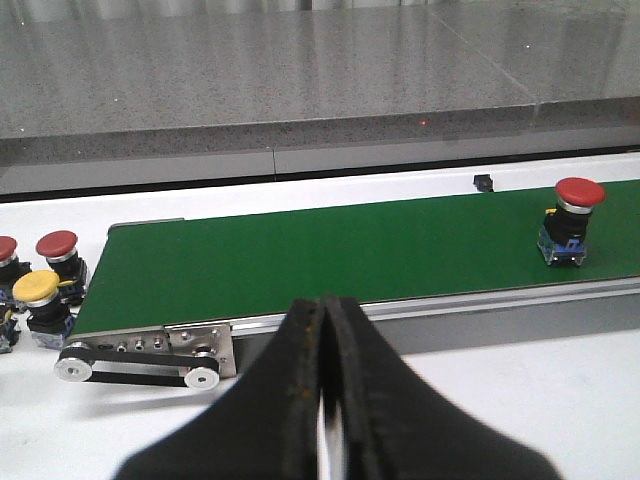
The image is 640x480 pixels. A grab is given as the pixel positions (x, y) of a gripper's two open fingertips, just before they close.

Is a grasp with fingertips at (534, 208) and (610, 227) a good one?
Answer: Yes

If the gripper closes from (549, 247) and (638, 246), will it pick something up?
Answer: No

